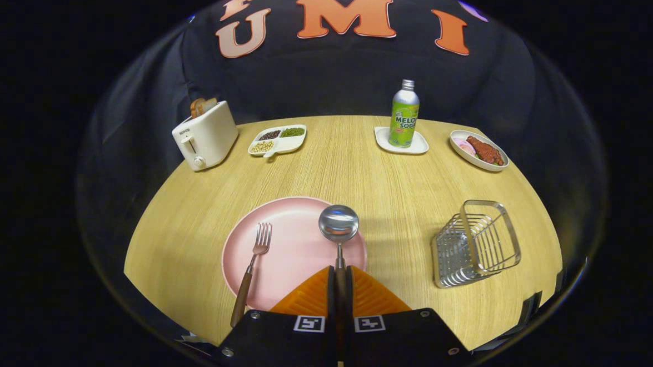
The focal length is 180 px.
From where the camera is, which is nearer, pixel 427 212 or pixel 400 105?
pixel 427 212

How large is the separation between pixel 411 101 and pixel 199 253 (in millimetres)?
537

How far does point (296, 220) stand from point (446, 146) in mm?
451

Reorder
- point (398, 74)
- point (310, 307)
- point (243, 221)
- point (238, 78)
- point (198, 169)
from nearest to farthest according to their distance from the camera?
point (310, 307) → point (243, 221) → point (198, 169) → point (398, 74) → point (238, 78)

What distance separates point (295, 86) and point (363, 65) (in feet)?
0.950

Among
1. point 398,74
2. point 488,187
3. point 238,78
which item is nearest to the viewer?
point 488,187

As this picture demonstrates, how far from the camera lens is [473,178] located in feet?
1.039

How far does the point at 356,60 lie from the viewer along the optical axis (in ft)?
1.700

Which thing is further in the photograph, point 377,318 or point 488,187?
point 488,187

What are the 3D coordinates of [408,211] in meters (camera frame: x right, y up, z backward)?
(0.136, -0.052, -0.279)

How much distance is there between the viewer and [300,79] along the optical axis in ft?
2.034

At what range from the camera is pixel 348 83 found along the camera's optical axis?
0.600m

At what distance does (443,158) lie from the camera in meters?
0.382

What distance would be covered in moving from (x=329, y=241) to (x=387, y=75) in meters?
0.672

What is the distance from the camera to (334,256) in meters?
0.228

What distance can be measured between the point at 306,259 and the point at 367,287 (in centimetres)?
14.8

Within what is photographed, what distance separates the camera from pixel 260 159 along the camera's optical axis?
45.5 centimetres

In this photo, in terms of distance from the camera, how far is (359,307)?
75 millimetres

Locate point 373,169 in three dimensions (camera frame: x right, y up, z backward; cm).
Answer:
(9.9, 3.4, -37.4)

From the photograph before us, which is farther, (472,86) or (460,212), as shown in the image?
(472,86)

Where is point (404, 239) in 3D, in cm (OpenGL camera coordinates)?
(11.4, -9.3, -24.0)

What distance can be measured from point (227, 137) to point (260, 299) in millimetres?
516

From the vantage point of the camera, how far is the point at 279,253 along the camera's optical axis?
24.0 cm
